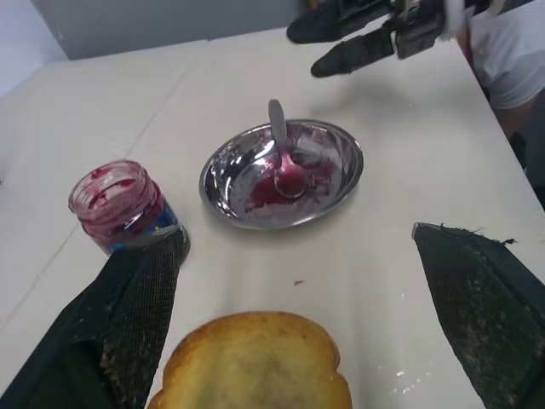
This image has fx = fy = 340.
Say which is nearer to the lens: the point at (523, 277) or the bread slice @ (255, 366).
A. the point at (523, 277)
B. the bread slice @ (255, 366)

A. the point at (523, 277)

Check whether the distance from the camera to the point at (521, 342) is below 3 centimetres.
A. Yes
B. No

B. No

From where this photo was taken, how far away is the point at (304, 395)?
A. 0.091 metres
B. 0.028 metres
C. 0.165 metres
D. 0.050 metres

C. 0.165 metres

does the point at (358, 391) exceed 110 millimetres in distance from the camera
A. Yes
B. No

A. Yes

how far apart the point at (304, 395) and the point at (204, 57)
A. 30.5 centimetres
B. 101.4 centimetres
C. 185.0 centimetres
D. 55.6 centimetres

D. 55.6 centimetres

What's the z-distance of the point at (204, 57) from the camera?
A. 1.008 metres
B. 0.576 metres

B. 0.576 metres

